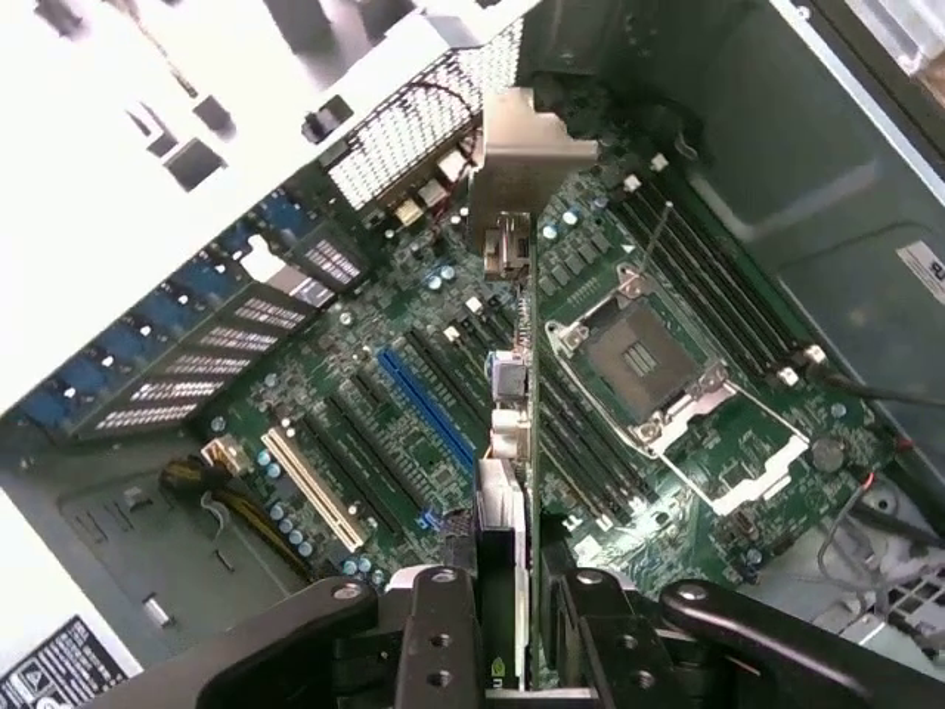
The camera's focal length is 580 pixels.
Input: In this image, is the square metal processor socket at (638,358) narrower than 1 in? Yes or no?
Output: no
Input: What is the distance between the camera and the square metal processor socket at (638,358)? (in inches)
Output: 13.6 in
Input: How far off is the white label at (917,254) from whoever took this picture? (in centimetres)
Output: 23.9 cm
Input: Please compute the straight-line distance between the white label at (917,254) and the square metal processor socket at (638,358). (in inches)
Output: 5.7 in
